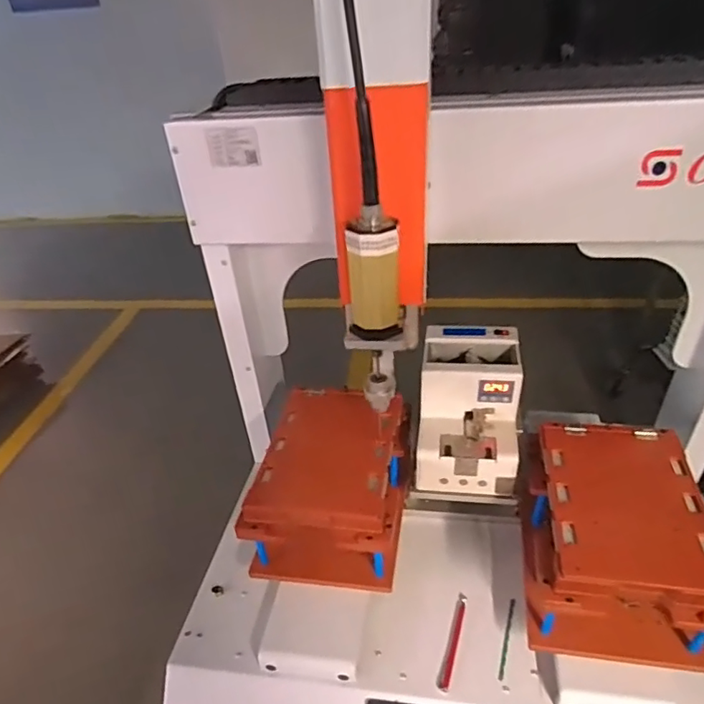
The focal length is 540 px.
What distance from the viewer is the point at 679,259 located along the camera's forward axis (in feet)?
2.351

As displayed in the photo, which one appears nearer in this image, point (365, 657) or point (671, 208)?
point (365, 657)

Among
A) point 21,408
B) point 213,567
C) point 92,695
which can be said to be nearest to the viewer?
point 213,567

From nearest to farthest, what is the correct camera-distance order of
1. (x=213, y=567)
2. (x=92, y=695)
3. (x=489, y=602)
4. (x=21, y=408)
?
(x=489, y=602) < (x=213, y=567) < (x=92, y=695) < (x=21, y=408)

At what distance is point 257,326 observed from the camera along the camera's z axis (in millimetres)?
843

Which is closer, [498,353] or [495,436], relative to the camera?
[495,436]

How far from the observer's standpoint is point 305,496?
0.645 meters

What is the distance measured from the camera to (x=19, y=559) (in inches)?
69.24

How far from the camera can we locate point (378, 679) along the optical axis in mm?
578

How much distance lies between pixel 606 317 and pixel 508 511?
4.900ft

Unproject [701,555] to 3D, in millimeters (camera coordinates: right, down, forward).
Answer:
(352, 206, 517)

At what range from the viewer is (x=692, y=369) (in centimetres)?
76.4

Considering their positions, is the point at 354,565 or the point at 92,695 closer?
the point at 354,565

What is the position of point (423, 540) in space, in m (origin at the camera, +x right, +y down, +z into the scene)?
(0.102, 0.271, 0.734)

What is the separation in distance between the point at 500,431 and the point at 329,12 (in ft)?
1.570

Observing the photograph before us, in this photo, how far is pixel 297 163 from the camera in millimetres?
646

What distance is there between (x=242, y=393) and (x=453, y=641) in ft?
1.570

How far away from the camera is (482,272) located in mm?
2419

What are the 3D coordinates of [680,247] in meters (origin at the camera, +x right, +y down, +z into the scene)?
(0.400, -0.118, 0.699)

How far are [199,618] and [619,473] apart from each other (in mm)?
563

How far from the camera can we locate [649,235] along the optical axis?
79.7 centimetres

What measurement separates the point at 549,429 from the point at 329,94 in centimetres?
45.5

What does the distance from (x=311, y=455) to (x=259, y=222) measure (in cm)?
29.4
